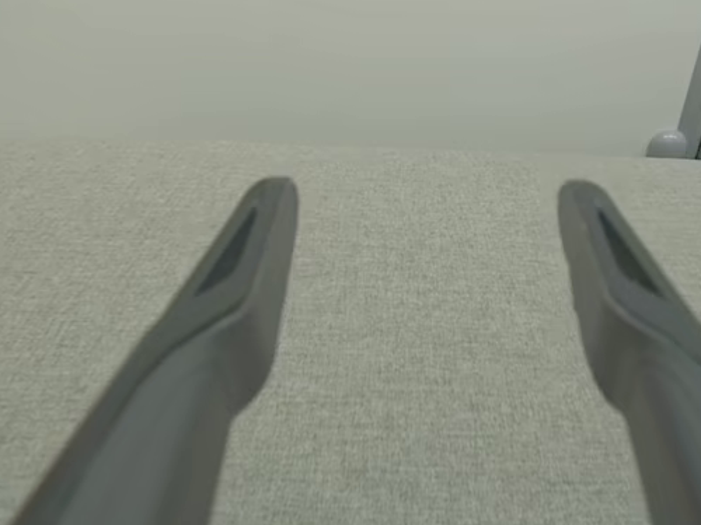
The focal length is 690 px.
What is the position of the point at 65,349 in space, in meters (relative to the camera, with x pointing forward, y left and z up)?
(0.271, 0.102, -0.030)

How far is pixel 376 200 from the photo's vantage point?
1.144 feet

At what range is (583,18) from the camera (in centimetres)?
59.6

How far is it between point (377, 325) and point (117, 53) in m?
0.519

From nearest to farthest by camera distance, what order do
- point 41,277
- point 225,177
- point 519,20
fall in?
point 41,277
point 225,177
point 519,20

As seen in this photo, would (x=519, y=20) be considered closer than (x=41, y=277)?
No

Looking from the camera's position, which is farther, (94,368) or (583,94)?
(583,94)

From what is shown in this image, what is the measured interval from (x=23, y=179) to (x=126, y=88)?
13.66 inches

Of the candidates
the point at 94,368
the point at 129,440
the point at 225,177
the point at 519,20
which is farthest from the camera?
the point at 519,20

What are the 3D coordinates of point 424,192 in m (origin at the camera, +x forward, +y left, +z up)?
(0.356, -0.039, 0.036)

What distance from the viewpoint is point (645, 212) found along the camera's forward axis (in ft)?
1.097

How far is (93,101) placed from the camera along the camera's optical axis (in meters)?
0.712

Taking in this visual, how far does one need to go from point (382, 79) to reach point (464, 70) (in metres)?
0.082

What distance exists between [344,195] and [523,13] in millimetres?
355

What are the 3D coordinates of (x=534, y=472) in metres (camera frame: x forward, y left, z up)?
(0.218, -0.057, -0.065)

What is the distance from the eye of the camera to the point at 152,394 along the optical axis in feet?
0.245

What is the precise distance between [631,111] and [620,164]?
30.6cm

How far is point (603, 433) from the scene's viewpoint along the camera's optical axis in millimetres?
227

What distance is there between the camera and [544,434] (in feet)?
0.749

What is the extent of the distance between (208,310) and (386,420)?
16.3cm

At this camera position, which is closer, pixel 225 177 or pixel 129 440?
pixel 129 440

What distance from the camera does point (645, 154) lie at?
26.76 inches

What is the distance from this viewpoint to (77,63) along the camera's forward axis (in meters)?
0.685
